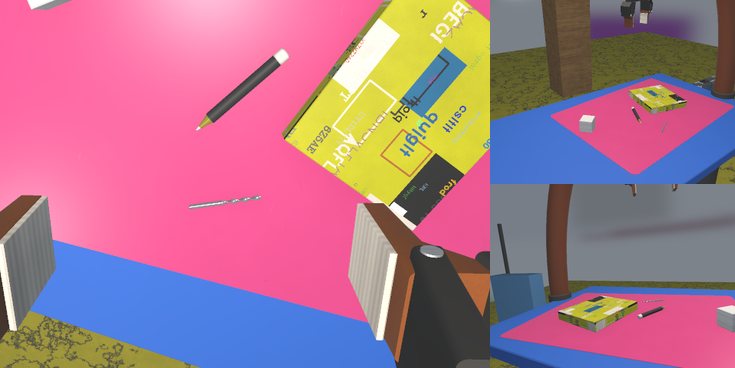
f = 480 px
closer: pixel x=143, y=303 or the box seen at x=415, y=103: the box seen at x=415, y=103
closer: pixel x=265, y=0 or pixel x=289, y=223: pixel x=265, y=0
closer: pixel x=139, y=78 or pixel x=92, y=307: pixel x=139, y=78
